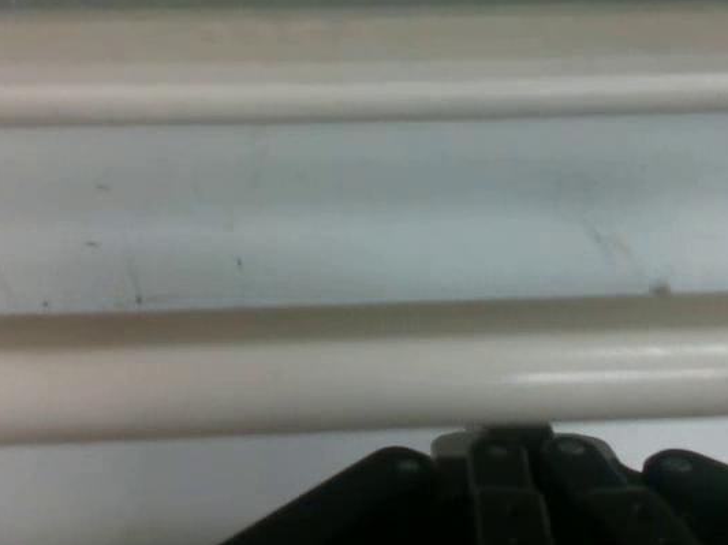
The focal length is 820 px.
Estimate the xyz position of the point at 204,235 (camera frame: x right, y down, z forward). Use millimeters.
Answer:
(-52, -12, 271)

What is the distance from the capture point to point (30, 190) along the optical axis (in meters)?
0.273

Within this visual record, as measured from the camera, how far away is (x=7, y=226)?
0.269 m

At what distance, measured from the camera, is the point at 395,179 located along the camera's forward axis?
27.8 centimetres

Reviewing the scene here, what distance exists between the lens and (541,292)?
269 mm

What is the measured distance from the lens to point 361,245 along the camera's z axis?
0.271 meters

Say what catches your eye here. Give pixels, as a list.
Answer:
- cream handle bar [365,384]

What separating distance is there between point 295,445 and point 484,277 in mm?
81

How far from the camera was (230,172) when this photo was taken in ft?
0.909

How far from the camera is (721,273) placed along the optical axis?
10.76 inches

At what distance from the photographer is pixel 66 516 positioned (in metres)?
0.235

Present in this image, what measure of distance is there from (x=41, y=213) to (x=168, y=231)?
4.1cm

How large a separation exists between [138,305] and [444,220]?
0.103m

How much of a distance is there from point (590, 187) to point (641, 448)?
0.286 ft

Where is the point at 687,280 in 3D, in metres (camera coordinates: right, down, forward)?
(0.106, 0.003, 0.272)
